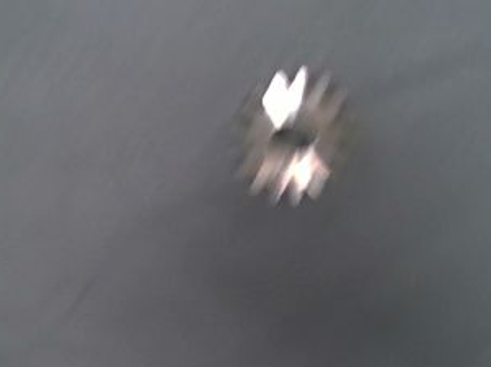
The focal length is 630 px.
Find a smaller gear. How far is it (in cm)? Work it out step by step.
Position in the image: (294, 118)
Opposite edges: (292, 204), (296, 72)
Apparent span = sqrt((296 - 292)**2 + (204 - 72)**2) = 132 px
Real span ~ 5.1 cm
Depth = focal length * real span / apparent span = 630 * 5.1 / 132 = 24.3 cm
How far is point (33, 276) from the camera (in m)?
0.273
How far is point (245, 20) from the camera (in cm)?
22.1
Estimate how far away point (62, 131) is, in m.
0.245
